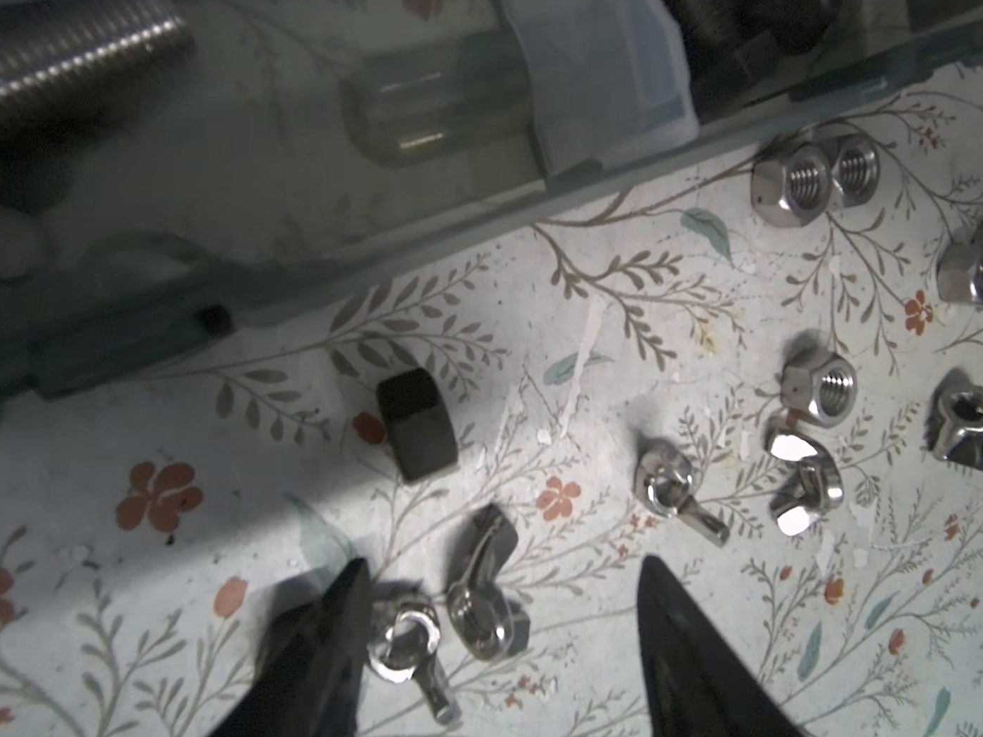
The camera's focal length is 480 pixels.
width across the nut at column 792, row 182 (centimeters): 3
